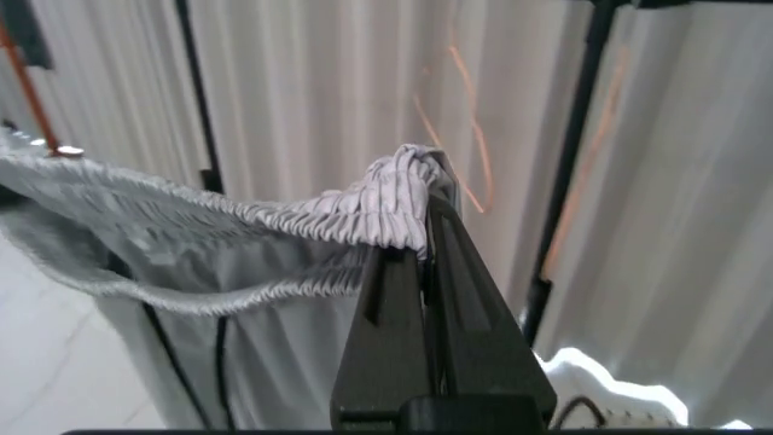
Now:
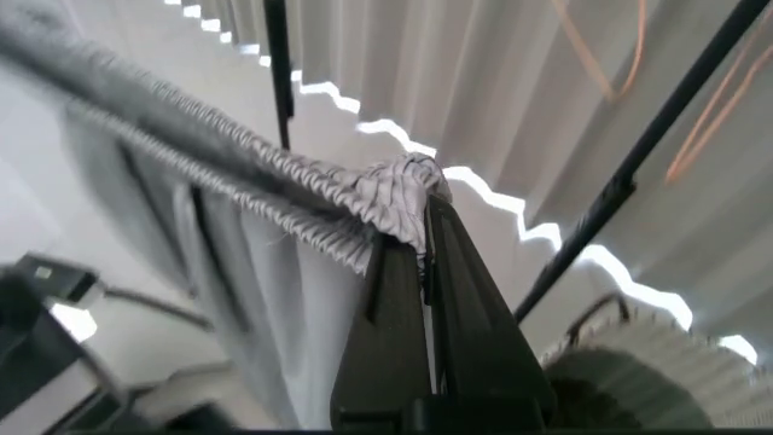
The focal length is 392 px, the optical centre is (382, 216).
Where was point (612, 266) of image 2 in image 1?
[591, 366]
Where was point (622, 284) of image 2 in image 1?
[606, 383]
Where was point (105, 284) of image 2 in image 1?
out of view
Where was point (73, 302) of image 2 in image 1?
out of view
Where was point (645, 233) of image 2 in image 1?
[607, 327]
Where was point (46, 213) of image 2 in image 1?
out of view
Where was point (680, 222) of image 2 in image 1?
[634, 310]
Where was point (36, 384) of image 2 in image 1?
out of view
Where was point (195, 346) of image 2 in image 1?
out of view
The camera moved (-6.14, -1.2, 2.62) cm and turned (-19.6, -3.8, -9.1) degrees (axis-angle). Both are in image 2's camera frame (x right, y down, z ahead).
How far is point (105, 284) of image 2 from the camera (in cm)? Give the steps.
Match in image 1: out of view, so can't triangulate
Depth by eye ~ 113.7 cm
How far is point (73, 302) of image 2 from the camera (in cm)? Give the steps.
Match in image 1: out of view, so can't triangulate
Depth by eye ~ 108.6 cm
